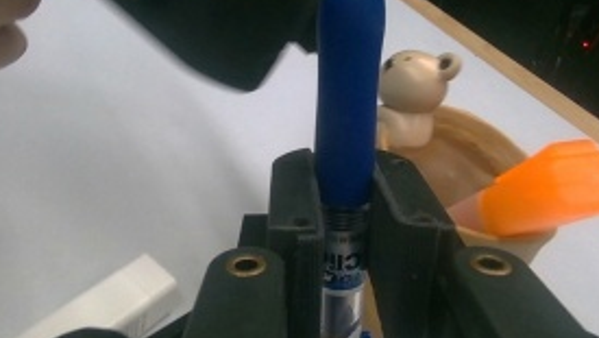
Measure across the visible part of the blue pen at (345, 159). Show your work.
Actual span ≈ 1.1 cm
Endpoints: (316, 158), (373, 160)
Span in pixels = √((373 − 316)² + (160 − 158)²) = 57 px
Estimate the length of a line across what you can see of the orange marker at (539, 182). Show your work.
Actual span ≈ 2.0 cm
Endpoints: (532, 157), (553, 228)
Span in pixels = √((553 − 532)² + (228 − 157)²) = 74 px
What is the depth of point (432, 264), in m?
0.07
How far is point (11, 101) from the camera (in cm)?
25.4
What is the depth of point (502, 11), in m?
1.38
